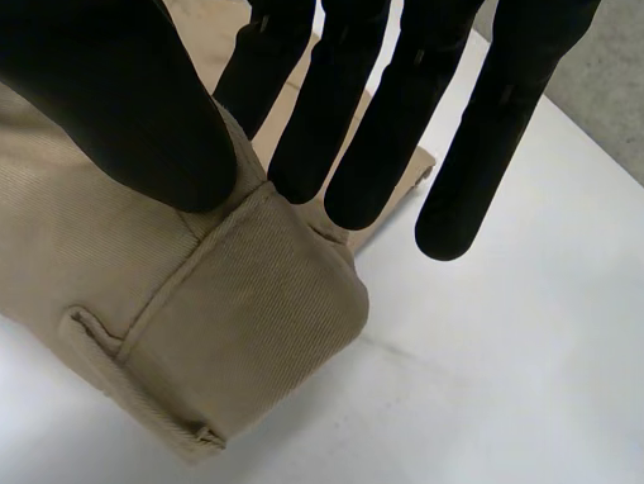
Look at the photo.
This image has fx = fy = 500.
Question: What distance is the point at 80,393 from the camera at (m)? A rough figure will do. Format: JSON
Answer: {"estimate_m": 0.19}

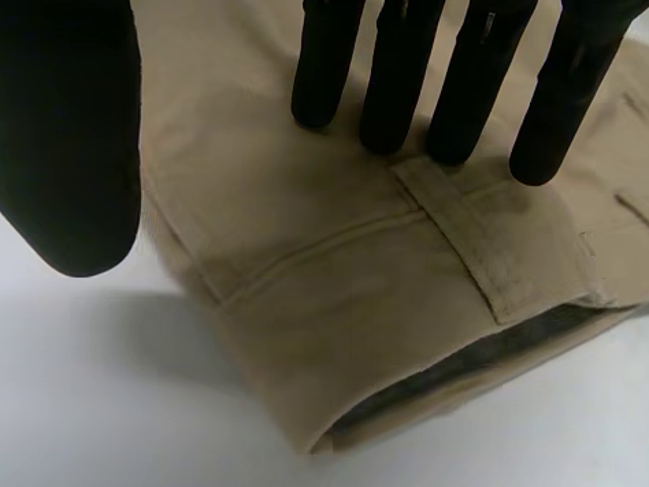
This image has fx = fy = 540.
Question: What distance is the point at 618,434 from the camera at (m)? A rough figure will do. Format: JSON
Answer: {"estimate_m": 0.17}

